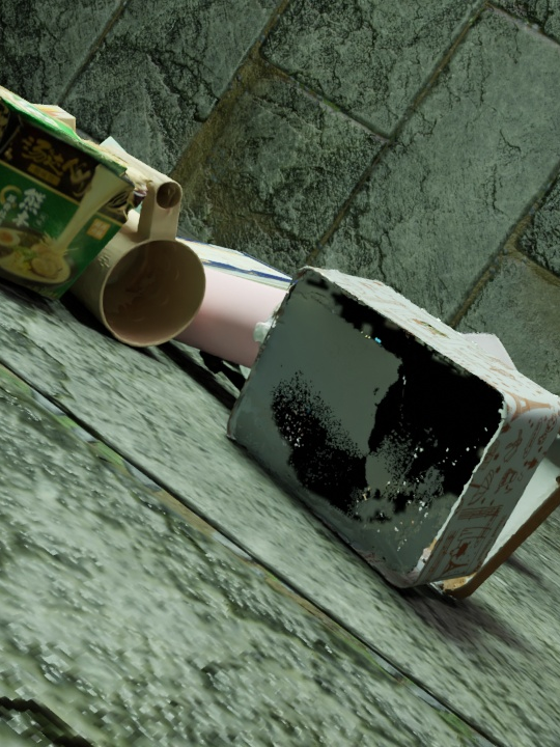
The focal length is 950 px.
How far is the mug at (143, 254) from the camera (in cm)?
70.0
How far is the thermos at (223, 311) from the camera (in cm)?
73.1
